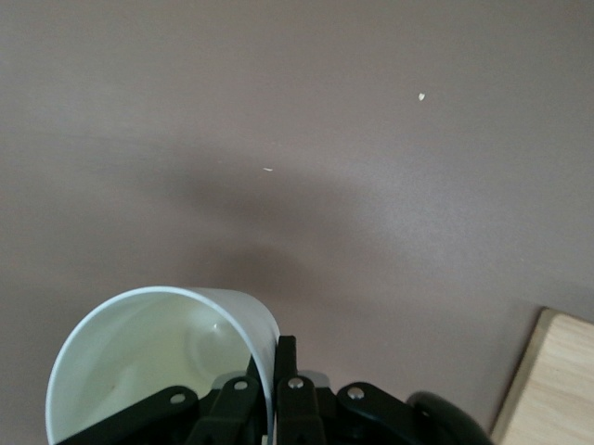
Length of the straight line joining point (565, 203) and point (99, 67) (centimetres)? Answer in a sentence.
The Euclidean distance from point (565, 203) to point (99, 67) measures 37.0 centimetres.
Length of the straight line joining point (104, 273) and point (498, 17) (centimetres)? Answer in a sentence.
The Euclidean distance from point (104, 273) to point (498, 17) measures 35.9 centimetres.
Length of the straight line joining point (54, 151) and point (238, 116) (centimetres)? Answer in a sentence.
The Euclidean distance from point (54, 151) to point (238, 116) measures 15.9 centimetres.
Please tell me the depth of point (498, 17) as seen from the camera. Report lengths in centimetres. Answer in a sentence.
In this image, the depth of point (498, 17) is roughly 25.3 centimetres.
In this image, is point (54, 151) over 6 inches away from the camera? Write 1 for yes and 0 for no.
1
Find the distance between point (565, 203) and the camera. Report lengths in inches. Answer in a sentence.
The distance from the camera to point (565, 203) is 10.0 inches.
